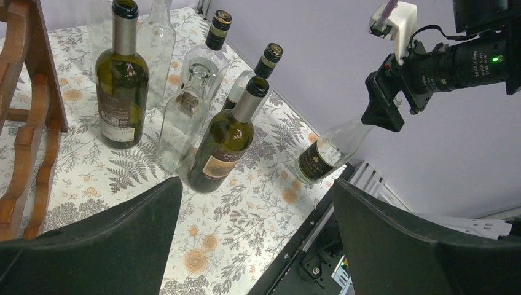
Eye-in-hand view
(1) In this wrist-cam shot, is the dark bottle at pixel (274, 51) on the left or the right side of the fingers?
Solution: right
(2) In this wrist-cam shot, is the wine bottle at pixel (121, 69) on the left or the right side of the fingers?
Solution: left
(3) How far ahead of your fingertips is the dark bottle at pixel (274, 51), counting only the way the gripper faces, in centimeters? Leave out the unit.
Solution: 30.5
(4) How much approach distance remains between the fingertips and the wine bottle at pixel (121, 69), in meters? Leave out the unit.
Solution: 0.243
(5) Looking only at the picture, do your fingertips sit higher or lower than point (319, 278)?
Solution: higher
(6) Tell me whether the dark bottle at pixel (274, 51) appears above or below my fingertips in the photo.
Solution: above
